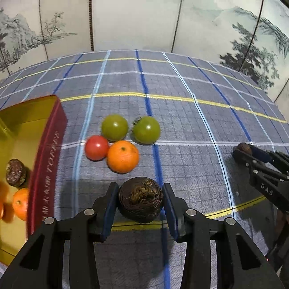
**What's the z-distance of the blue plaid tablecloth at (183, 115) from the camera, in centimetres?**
23.3 cm

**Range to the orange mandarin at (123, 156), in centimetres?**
14.4 cm

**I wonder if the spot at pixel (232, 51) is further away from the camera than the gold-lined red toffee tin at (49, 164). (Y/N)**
Y

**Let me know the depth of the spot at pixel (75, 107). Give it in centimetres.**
22.1 cm

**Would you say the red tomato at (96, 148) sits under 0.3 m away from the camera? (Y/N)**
Y

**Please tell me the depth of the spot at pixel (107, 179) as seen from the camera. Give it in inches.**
6.0 in

